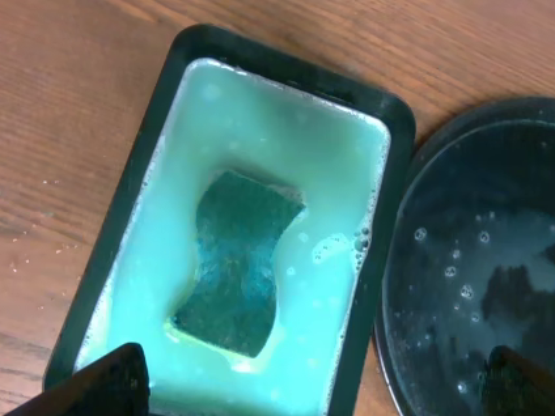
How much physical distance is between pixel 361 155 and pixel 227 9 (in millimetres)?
162

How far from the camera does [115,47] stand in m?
0.333

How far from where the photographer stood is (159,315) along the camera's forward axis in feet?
0.977

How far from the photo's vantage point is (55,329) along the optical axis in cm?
29.2

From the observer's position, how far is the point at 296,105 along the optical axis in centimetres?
33.9

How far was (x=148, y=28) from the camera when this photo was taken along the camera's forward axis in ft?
1.116

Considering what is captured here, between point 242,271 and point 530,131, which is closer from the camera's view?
point 242,271

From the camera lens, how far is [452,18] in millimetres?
389

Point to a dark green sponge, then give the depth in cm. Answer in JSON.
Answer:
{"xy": [237, 264], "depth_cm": 31.1}

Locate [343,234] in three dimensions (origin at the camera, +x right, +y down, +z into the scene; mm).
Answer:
(52, 21, 327)

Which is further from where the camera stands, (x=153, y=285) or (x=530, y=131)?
(x=530, y=131)

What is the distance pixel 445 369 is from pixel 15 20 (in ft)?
1.358

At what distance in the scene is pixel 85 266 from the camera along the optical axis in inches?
11.88

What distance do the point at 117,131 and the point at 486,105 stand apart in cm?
30.0

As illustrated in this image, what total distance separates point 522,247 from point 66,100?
38.3 centimetres

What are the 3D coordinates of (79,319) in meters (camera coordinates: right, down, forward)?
(-0.125, 0.071, 0.280)

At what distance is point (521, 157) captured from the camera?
0.361 m
